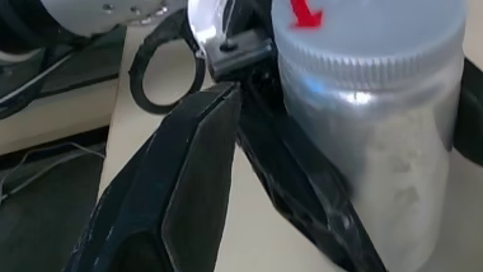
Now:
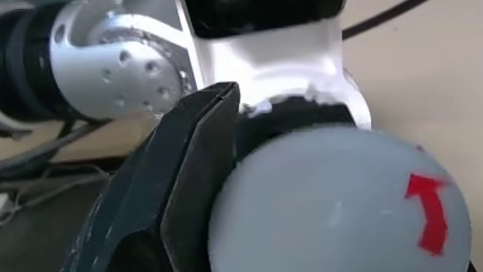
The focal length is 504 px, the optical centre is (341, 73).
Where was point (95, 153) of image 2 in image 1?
[74, 129]
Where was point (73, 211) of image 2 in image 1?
[61, 189]
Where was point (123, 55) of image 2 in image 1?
out of view
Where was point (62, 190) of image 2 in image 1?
[46, 171]
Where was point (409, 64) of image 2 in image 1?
out of view
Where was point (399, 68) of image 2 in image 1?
out of view
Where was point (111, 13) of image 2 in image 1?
out of view
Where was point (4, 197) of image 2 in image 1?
out of view
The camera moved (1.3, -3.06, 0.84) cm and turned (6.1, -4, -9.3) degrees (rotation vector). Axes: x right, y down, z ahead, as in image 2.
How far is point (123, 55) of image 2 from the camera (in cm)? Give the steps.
Match in image 1: out of view, so can't triangulate
Depth by eye ≈ 22.4 cm
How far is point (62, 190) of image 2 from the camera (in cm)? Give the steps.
Match in image 1: (46, 171)
Lens distortion: small
Corrected for the turn = (46, 171) rotated by (-6.1, 4, 9.3) degrees = (70, 177)
Disparity in y = 177 - 190 = -13 px
Pixels from centre = 177 - 73 = 104 px
Depth = (focal length × move down - pixels from centre × move ahead) / disparity = (504 × (-3.06) - 104 × 0.84) / (-13) = (-1542.24 - 87.36) / (-13) = -1629.6 / (-13) = 125.4 cm
